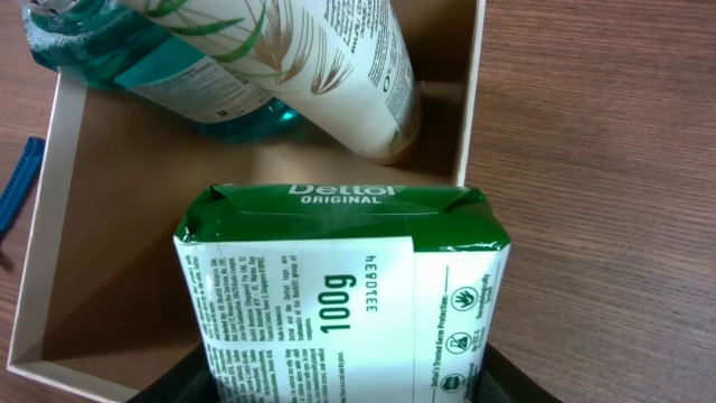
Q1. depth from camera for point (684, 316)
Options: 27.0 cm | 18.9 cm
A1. 18.9 cm

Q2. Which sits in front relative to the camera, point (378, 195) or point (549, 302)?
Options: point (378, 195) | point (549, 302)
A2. point (378, 195)

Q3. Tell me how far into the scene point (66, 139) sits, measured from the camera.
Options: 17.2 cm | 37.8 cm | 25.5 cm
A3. 17.2 cm

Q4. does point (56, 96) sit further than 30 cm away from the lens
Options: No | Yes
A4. No

